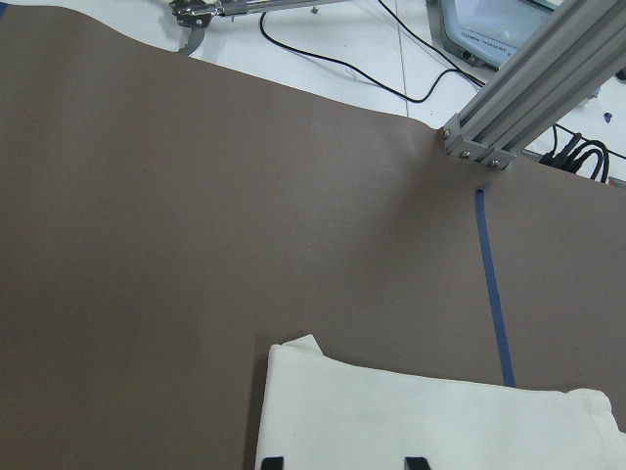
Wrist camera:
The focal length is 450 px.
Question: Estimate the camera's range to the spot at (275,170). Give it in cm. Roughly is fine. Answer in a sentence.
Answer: The camera is separated from the spot at (275,170) by 34 centimeters.

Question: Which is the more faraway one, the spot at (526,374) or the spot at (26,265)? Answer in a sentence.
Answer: From the camera's viewpoint, the farther of the spot at (526,374) and the spot at (26,265) is the spot at (526,374).

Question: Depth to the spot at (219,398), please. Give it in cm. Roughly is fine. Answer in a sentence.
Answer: Relative to the camera, the spot at (219,398) sits at a depth of 26 centimeters.

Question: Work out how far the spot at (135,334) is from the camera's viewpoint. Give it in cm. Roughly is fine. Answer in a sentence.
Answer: In camera coordinates, the spot at (135,334) has a depth of 26 centimeters.

